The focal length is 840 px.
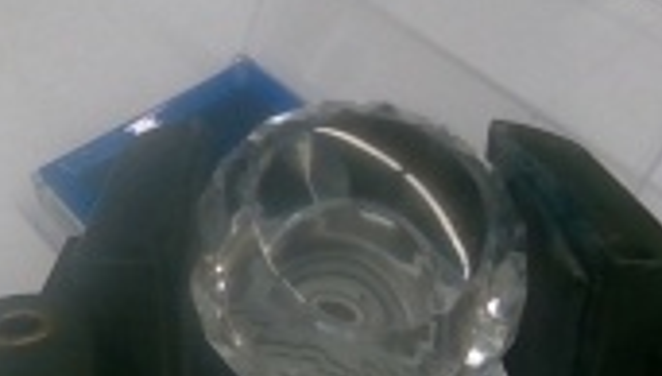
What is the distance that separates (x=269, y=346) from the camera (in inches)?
3.23

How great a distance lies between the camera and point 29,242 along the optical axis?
25.5 cm

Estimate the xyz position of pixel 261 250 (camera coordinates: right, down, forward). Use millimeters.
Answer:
(-7, 6, 85)

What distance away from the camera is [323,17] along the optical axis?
27.2cm

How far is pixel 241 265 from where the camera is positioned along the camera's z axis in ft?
0.276

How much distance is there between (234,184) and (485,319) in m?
0.029

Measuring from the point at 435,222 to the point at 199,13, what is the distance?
0.268 metres

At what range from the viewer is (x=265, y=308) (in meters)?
0.083

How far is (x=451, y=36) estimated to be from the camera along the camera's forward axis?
249 millimetres

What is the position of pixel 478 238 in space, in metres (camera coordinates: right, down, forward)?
(0.015, 0.005, 0.087)

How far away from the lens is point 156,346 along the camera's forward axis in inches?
3.01

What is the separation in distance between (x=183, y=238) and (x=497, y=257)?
1.25 inches

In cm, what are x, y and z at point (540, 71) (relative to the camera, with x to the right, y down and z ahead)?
(5.7, -3.2, 23.6)

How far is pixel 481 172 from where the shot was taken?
0.292ft

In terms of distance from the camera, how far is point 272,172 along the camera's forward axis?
8.8cm
